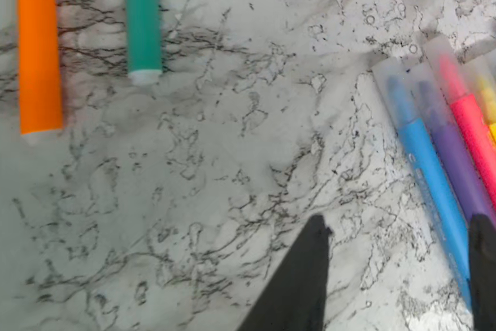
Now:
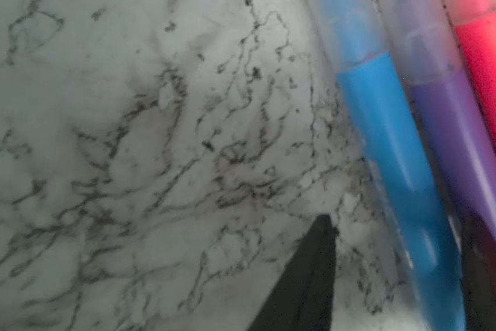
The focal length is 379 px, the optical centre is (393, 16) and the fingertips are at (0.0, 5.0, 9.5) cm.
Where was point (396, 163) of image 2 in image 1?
[429, 173]
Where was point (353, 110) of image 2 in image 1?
[406, 147]
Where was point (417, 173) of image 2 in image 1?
[439, 178]
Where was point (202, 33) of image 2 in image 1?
[331, 115]
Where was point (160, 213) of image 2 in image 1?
[311, 209]
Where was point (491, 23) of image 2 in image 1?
[465, 101]
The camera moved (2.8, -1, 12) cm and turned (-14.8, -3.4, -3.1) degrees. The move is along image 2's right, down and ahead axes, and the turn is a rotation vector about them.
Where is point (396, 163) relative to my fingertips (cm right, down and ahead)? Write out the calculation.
Same point in image 1: (429, 173)
Lens distortion: small, but non-square pixels can throw off triangulation
Estimated depth ≈ 9.3 cm
Right of the camera ≈ 0.1 cm
Down from the camera ≈ 3.4 cm
From the fingertips = (right, down, depth) − fingertips = (0.1, 3.4, 9.3) − (0.0, 5.0, 9.5) = (0.1, -1.6, -0.2) cm
If I closed now, would that point be between the fingertips? maybe
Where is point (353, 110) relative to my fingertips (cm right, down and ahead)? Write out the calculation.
Same point in image 1: (406, 147)
Lens distortion: small
Corrected for the turn = (406, 147) rotated by (14.8, 3.4, 3.1) degrees = (423, 46)
Shift in x = 423 − 353 = 70 px
Pixels from centre = 423 − 393 = 30 px
Depth = (focal length × move right − pixels from centre × move ahead) / shift = (379 × 2.8 − 30 × 12) / 70 = (1061.2 − 360) / 70 = 701.2 / 70 = 10.0 cm
Right of the camera ≈ -1.1 cm
Down from the camera ≈ 2.3 cm
From the fingertips = (right, down, depth) − fingertips = (-1.1, 2.3, 10.0) − (0.0, 5.0, 9.5) = (-1.1, -2.7, 0.5) cm
If I closed now, would that point be between the fingertips? no
